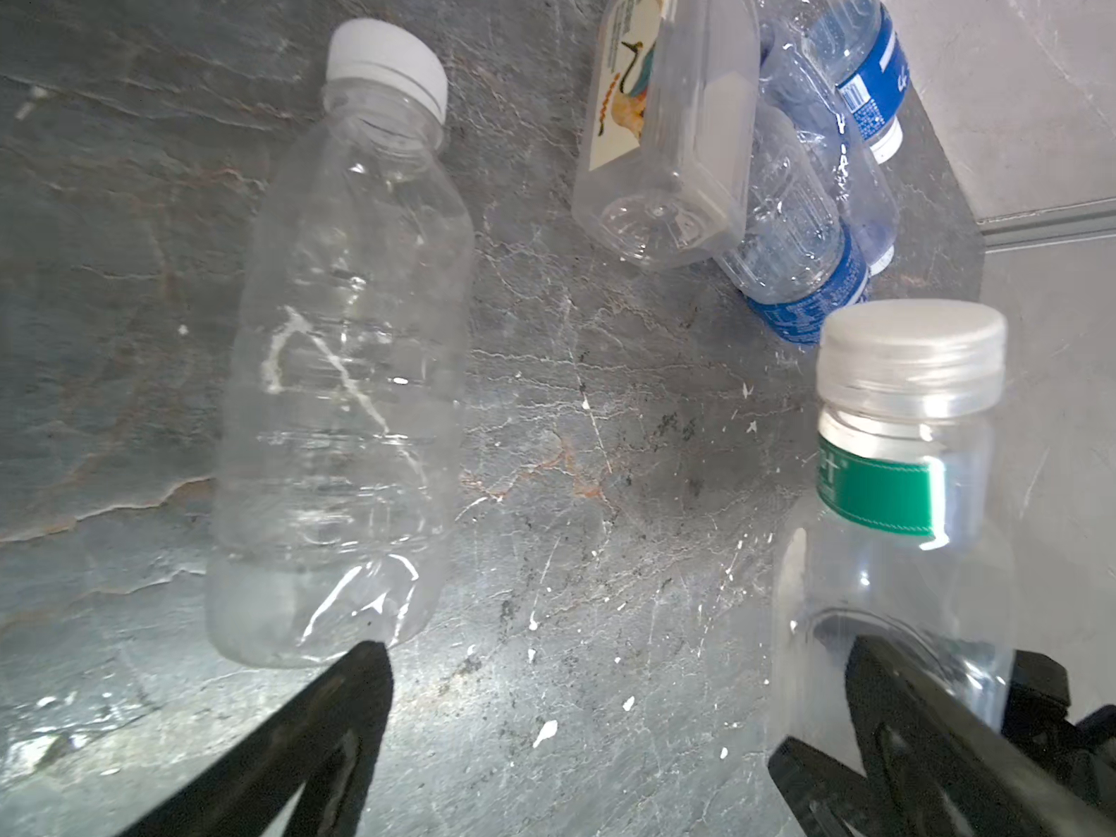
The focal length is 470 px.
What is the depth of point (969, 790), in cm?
6.4
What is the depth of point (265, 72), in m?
0.137
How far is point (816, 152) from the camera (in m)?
0.255
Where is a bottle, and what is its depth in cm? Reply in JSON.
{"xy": [662, 174], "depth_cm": 16.4}
